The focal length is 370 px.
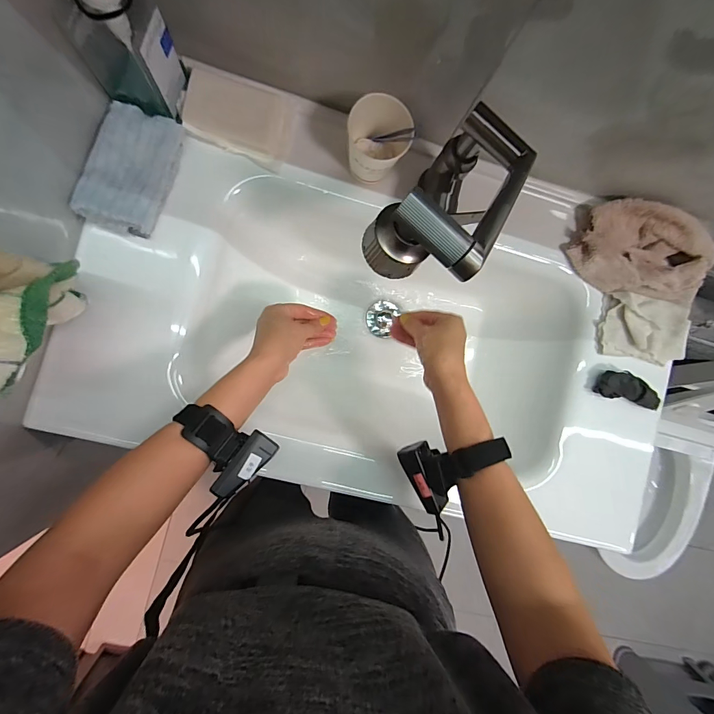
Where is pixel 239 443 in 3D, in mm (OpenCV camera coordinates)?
(-114, 85, 364)

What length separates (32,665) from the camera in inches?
7.37

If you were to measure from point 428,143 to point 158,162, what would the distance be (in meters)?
0.32

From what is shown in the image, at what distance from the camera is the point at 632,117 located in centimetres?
50.1

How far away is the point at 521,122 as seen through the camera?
568 mm

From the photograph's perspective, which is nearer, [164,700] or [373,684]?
[164,700]

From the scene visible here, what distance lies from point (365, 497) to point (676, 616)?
5.717ft

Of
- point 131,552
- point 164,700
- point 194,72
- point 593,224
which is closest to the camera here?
point 164,700

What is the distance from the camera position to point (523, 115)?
568 mm

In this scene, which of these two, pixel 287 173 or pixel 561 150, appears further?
pixel 561 150

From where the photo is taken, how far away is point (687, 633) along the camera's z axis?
56.33 inches

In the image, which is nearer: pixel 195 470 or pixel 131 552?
pixel 131 552

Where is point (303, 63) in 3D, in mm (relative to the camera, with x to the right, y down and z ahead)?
(-65, -355, 451)

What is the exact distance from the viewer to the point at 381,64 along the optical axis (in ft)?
1.40

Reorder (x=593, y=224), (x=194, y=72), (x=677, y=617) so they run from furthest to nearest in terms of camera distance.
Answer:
(x=677, y=617)
(x=593, y=224)
(x=194, y=72)

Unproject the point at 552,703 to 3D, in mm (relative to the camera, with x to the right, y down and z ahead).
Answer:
(119, 212, 228)

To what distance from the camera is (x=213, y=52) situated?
46.1 centimetres

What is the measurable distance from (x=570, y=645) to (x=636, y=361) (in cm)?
39.7

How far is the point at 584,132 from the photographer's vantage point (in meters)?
0.53

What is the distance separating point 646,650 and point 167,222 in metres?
2.14

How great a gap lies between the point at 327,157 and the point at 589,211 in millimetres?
357

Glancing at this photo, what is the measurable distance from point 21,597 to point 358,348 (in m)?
0.47

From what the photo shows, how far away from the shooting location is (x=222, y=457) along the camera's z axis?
0.36m
